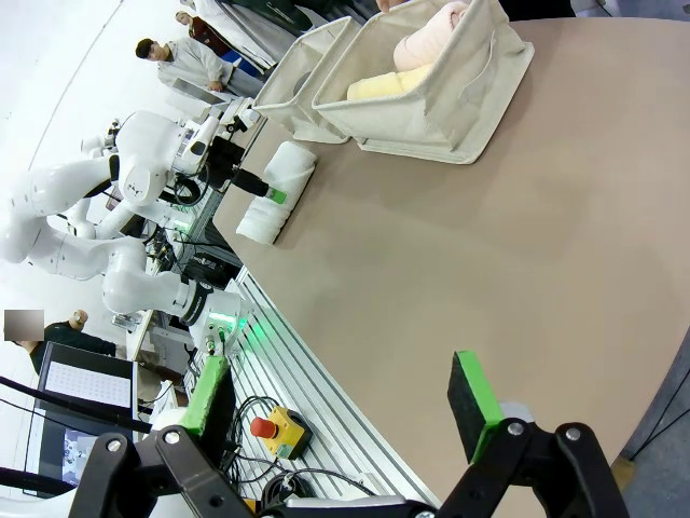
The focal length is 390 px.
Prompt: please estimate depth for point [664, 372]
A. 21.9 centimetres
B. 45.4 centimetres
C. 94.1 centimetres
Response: A

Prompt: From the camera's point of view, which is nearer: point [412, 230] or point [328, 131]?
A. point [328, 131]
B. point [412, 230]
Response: B

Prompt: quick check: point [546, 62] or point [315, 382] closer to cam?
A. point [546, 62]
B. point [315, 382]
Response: A

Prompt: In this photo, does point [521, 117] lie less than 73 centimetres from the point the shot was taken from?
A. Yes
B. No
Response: A

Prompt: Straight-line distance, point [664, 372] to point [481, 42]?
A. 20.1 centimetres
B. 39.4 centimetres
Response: B

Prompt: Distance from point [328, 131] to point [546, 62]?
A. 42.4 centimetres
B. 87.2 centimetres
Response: A

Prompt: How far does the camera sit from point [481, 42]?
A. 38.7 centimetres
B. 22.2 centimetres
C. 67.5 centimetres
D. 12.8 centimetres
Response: A

